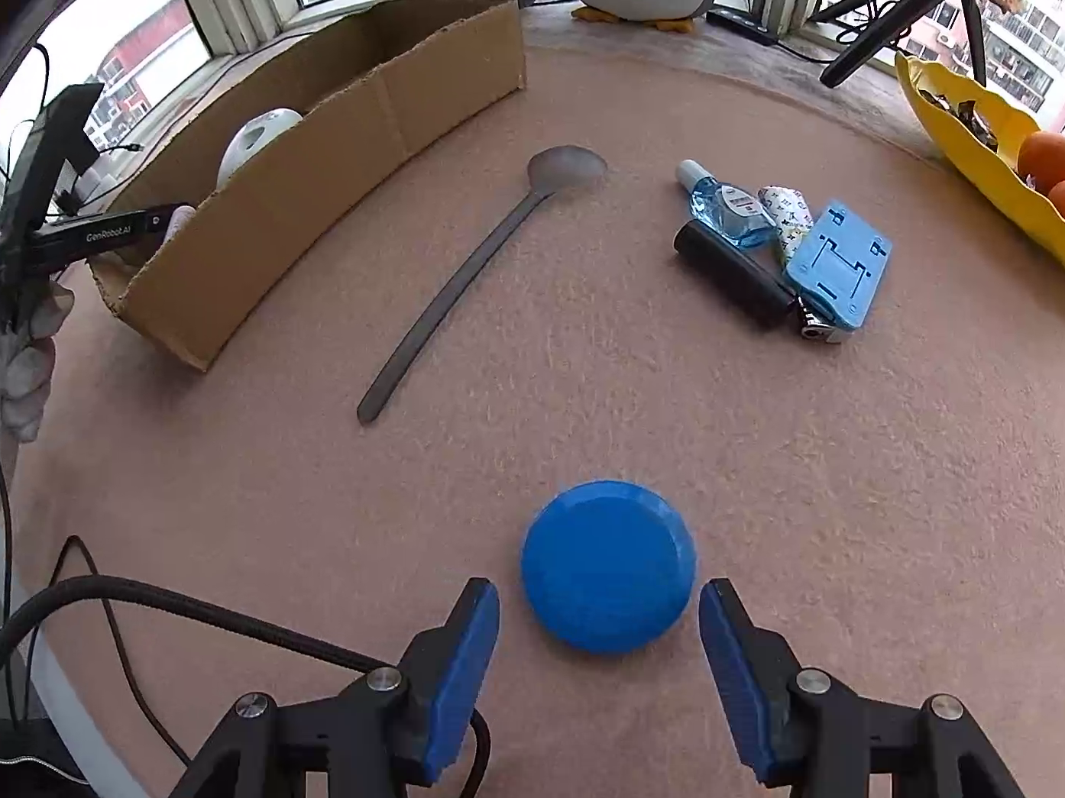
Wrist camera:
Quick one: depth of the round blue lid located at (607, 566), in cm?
~13.0 centimeters
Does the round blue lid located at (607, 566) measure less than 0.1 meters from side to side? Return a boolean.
true
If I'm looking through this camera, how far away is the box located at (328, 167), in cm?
~15.7 centimeters
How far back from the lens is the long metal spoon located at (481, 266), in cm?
~17.5 centimeters
